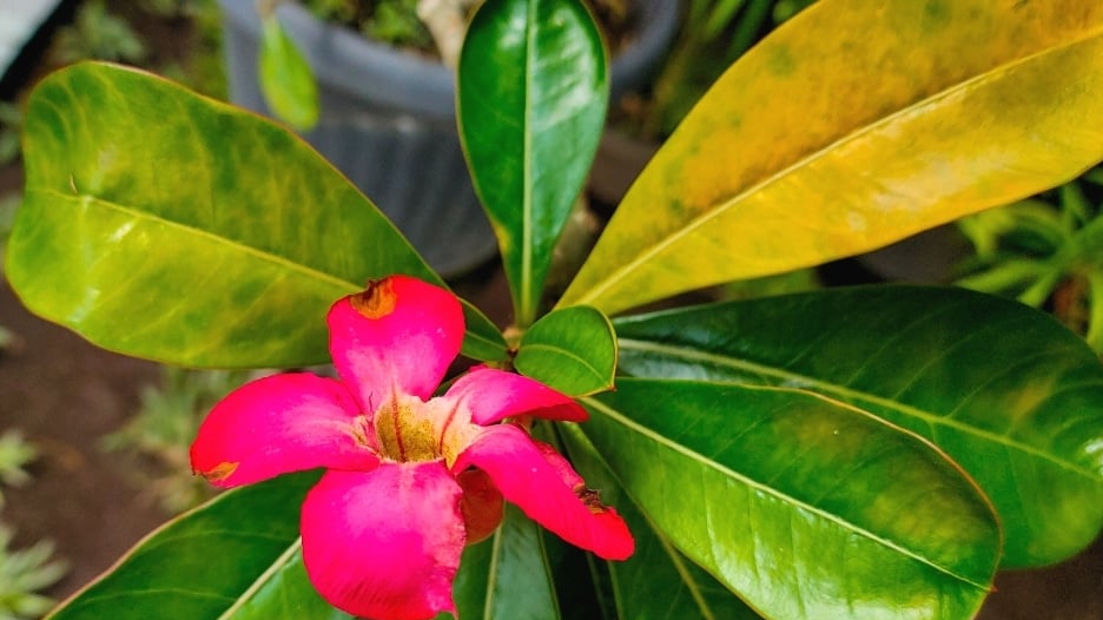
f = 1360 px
Prompt: I need to know which of the pink flower and the green leaf located at (926, 388) is farther from the camera.
Response: green leaf

Prompt: Quick check: the pink flower wider than 0.11 m?
Response: No.

Prompt: What is the distance between the camera and the flower petal located at (281, 430) in meters? Digits only.
Response: 0.196

Prompt: Find the distance between the pink flower located at (403, 454) and the leaf midrib located at (820, 153). [meters] Digits only.
Response: 0.087

